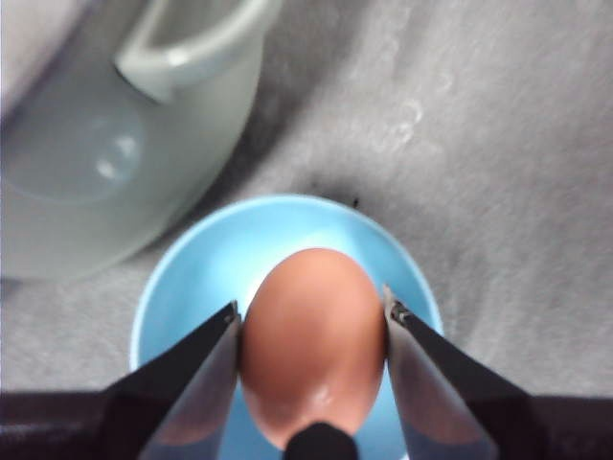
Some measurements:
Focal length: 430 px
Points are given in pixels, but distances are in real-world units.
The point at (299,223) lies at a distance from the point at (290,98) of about 8.7 cm.
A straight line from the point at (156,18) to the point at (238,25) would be 2.3 cm long.
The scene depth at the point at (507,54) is 22.8 cm.
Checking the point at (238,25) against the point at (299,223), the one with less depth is the point at (238,25).
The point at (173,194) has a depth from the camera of 17.9 cm.
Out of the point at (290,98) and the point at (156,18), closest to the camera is the point at (156,18).
